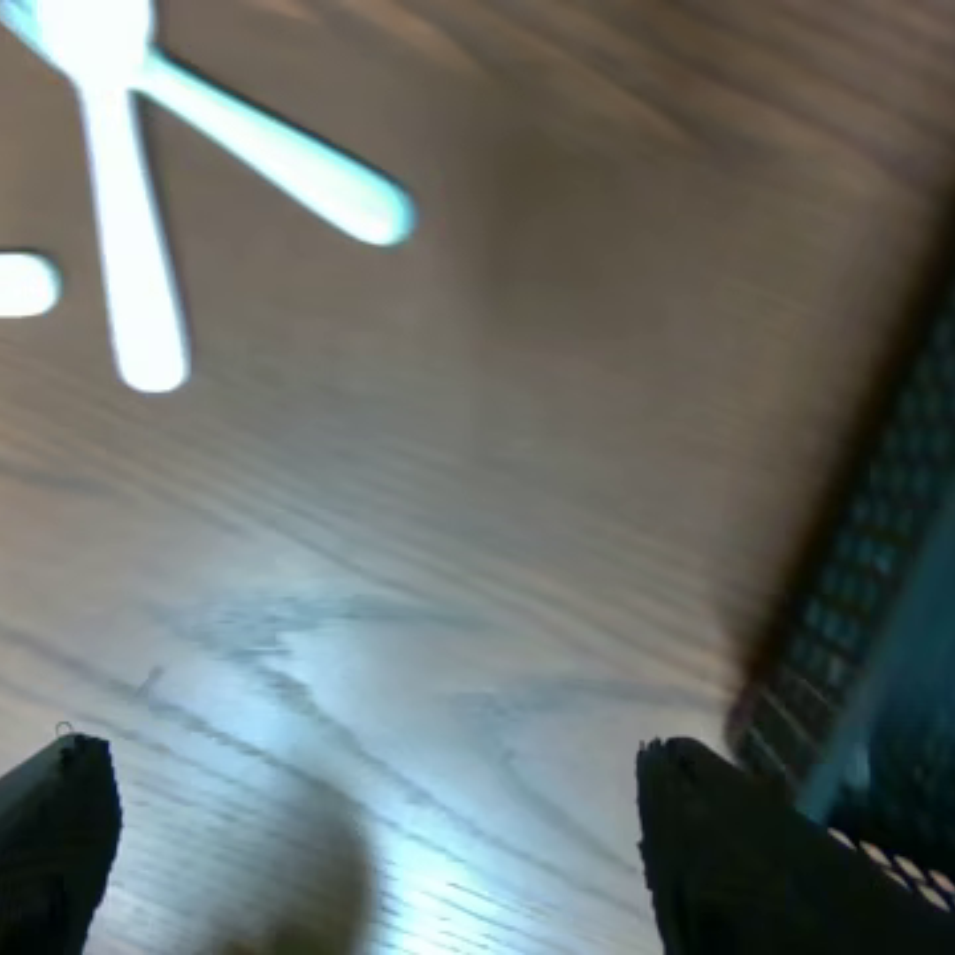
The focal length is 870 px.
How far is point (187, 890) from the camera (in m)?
0.330
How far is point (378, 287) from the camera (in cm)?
30.5
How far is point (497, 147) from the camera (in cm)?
29.8
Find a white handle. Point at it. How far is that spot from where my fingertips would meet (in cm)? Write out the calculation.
Where the fingertips would meet: at (358, 784), depth ≈ 9.5 cm
White handle: at (351, 197), depth ≈ 30.1 cm
Forward = object depth − fingertip depth = 30.1 − 9.5 = 20.6 cm
Right of the fingertips ≈ -0.5 cm
Down from the fingertips ≈ -13.2 cm
Total distance = √(forward² + right² + down²) = √(20.6² + (-0.5)² + (-13.2)²) = 24.5 cm
